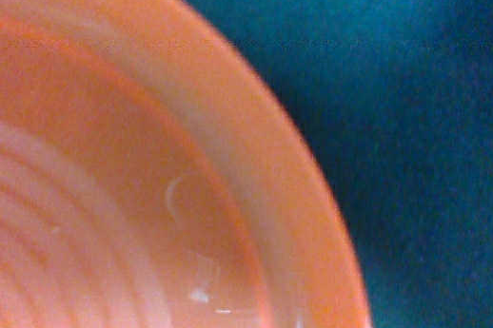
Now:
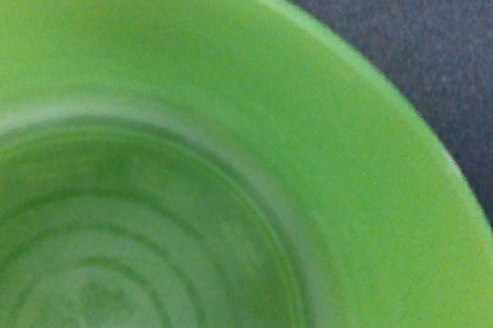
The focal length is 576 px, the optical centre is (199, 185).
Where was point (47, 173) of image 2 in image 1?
out of view
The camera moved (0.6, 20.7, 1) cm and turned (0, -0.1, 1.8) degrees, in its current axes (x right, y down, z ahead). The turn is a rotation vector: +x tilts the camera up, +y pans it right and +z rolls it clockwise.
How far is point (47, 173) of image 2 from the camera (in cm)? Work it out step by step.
Match in image 1: out of view, so can't triangulate
Estimated depth: about 11.1 cm
